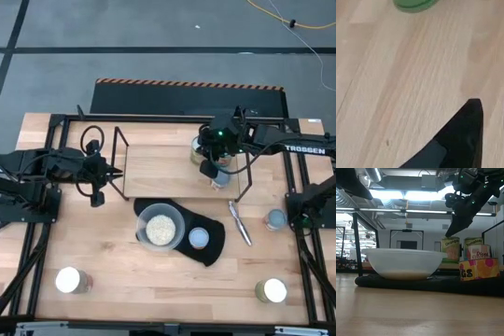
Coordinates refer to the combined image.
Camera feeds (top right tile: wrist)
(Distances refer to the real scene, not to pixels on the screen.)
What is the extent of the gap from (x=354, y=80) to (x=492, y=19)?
0.174 meters

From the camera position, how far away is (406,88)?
348mm

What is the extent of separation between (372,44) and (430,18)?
0.253 ft

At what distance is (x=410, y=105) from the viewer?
33.6 centimetres

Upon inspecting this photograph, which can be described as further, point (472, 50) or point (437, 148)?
point (472, 50)

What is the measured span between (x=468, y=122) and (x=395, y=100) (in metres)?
0.262

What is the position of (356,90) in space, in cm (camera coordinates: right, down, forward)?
(-6.9, 0.6, 36.6)

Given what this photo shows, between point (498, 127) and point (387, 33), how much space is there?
186 millimetres

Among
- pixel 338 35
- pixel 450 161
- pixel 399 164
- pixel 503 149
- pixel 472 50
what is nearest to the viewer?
pixel 450 161

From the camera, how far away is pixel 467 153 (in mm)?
68

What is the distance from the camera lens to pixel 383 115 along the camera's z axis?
33.9cm

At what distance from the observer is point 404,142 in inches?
12.42

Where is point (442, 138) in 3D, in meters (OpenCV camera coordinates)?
(0.005, 0.013, 0.076)

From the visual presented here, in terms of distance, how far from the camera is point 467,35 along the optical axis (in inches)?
14.37

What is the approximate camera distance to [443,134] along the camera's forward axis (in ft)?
0.258

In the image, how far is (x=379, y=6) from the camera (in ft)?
1.648

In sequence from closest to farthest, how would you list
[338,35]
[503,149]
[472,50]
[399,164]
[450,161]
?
1. [450,161]
2. [503,149]
3. [399,164]
4. [472,50]
5. [338,35]

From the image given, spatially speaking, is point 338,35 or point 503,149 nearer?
point 503,149

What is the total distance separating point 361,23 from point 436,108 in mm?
228

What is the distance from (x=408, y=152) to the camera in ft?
1.013

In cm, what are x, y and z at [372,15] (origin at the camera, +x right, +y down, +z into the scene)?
(-7.0, -10.5, 49.4)

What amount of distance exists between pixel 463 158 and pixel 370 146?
0.877 feet
